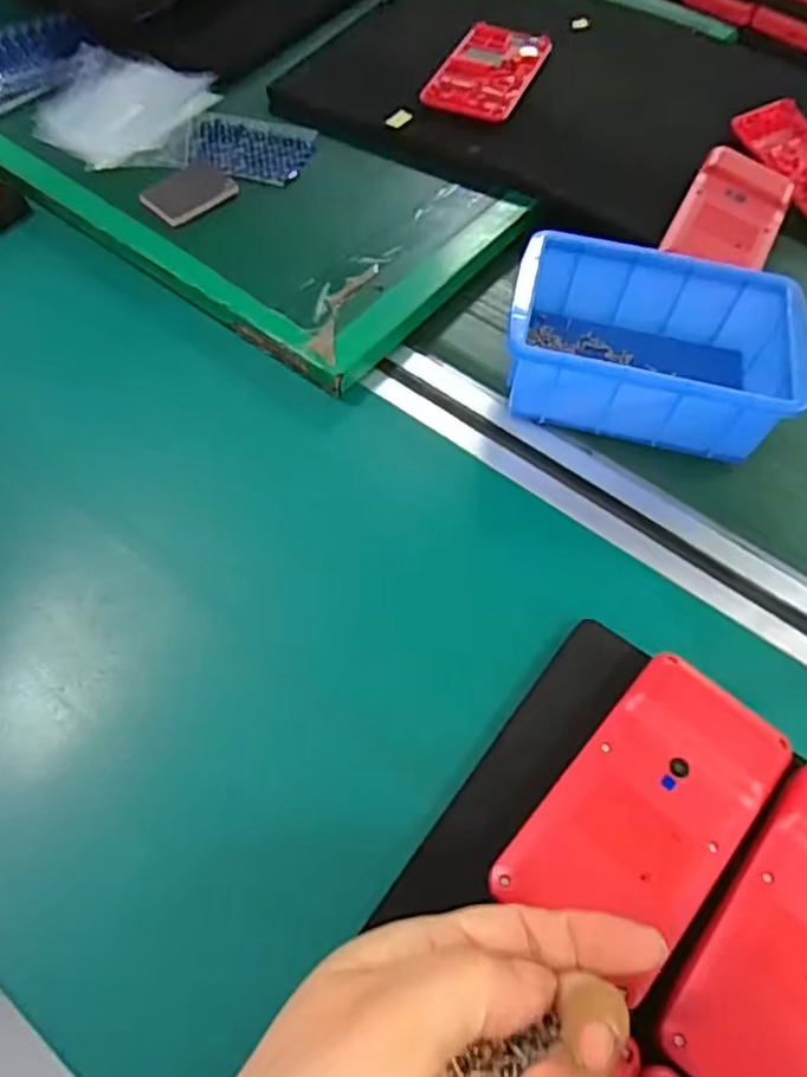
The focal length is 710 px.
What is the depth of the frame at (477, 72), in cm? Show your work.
Edges: (420, 102), (550, 40)
Real size ≈ 10.2 cm
Size in the image = √((550 - 420)² + (102 - 40)²) = 144 px
Depth = focal length × real size / size in the image = 710 × 10.2 / 144 = 50.3 cm
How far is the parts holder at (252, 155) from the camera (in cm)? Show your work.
Edges: (190, 137), (309, 161)
Real size ≈ 8.0 cm
Size in the image = √((309 - 190)² + (161 - 137)²) = 121 px
Depth = focal length × real size / size in the image = 710 × 8.0 / 121 = 46.9 cm
